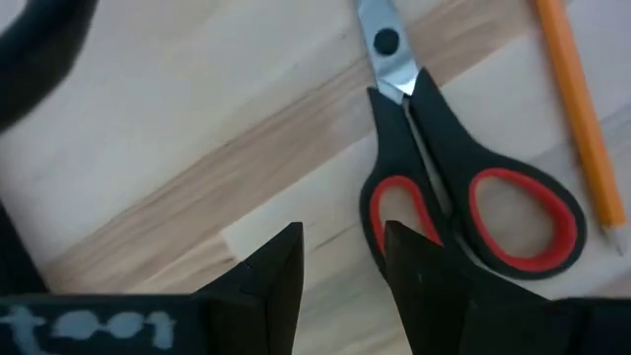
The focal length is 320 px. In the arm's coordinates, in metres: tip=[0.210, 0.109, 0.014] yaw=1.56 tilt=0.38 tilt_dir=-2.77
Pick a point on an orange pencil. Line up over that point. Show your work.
Orange pencil: pixel (577, 99)
Going straight down, the gripper lands at: (351, 225)
Offset right in the image ≈ 0.082 m
Offset up in the image ≈ 0.049 m
Image right, in the arm's axes = (cos(yaw), sin(yaw)) = (cos(1.56), sin(1.56)) = (0.011, 1.000)
Image up, in the arm's axes = (-sin(yaw), cos(yaw)) = (-1.000, 0.011)
Move = offset right × image right + offset up × image up = 0.082 × (0.011, 1.000) + 0.049 × (-1.000, 0.011) = (-0.048, 0.083) m
Goal = tip + move = (0.210, 0.109) + (-0.048, 0.083) = (0.162, 0.192) m
Length of the move = √((-0.048)² + 0.083²) = 0.096 m
Already lined up (within 0.02 m)? 0.096 ≥ 0.02, so no
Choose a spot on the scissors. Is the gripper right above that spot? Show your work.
Scissors: pixel (463, 197)
Going straight down, the gripper lands at: (351, 225)
Offset right in the image ≈ 0.044 m
Offset up in the image ≈ 0.012 m
Image right, in the arm's axes = (cos(yaw), sin(yaw)) = (cos(1.56), sin(1.56)) = (0.011, 1.000)
Image up, in the arm's axes = (-sin(yaw), cos(yaw)) = (-1.000, 0.011)
Move = offset right × image right + offset up × image up = 0.044 × (0.011, 1.000) + 0.012 × (-1.000, 0.011) = (-0.012, 0.044) m
Goal = tip + move = (0.210, 0.109) + (-0.012, 0.044) = (0.198, 0.153) m
Length of the move = √((-0.012)² + 0.044²) = 0.046 m
Lined up (within 0.02 m)? 0.046 ≥ 0.02, so no
